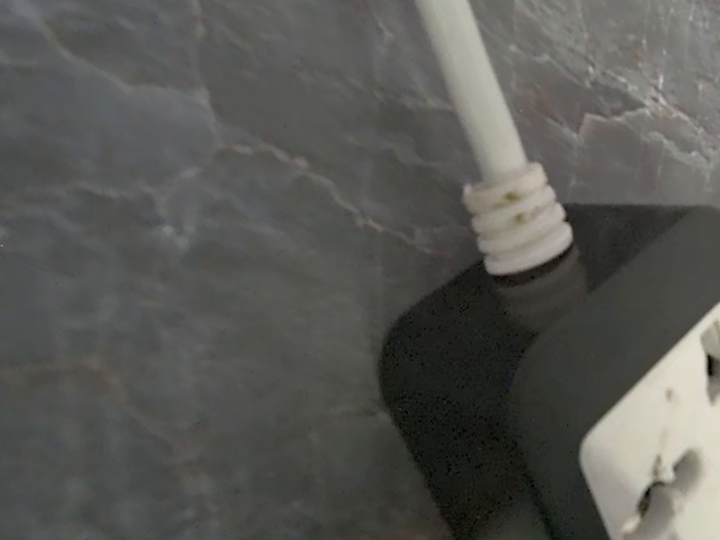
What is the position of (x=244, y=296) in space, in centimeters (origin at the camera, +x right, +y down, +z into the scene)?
(-1.3, 0.3, 9.5)

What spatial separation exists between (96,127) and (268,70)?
0.065 feet

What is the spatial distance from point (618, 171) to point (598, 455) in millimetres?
58

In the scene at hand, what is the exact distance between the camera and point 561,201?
0.377 ft

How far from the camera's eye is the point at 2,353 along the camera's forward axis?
3.41 inches

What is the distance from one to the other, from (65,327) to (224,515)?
2.8 centimetres

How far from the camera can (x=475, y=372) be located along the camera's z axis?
82mm

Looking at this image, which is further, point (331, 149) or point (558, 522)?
point (331, 149)

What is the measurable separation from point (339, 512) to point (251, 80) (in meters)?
0.06

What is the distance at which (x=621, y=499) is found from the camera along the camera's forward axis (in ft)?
0.27

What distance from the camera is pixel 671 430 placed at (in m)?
0.09

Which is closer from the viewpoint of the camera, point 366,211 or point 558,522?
point 558,522

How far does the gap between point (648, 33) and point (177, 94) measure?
0.273 feet

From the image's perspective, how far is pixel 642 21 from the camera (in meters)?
0.12

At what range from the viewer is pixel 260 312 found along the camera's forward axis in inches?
3.79

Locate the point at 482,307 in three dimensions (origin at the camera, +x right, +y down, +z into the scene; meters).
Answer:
(0.016, 0.005, 0.090)

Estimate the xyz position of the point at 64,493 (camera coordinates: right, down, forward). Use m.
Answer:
(-0.029, 0.023, 0.089)

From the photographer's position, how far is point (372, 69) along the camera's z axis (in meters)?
0.10

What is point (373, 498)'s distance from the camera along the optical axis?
0.10m

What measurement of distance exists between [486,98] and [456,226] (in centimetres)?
2.3
